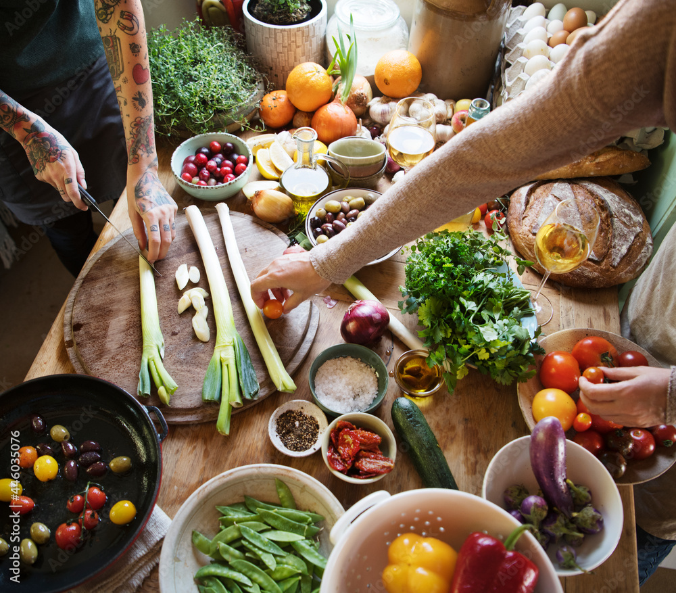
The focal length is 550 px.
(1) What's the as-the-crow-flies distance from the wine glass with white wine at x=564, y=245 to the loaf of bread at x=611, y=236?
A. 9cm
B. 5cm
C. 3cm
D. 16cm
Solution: D.
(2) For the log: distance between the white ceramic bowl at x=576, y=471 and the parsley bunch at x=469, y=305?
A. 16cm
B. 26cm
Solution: B.
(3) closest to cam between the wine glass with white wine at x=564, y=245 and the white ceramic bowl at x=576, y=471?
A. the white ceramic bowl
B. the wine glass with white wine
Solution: A.
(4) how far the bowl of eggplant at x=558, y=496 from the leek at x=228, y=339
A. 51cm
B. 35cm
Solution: A.
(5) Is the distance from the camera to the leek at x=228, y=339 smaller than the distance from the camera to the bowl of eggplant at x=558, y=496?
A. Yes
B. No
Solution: B.
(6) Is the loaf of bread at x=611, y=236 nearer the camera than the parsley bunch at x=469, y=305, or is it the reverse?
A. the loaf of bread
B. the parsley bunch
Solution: B.
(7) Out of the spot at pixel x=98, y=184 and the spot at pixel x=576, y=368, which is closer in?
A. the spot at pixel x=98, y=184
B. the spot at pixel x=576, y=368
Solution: B.
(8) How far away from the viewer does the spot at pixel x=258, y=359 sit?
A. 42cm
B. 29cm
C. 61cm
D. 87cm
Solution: D.
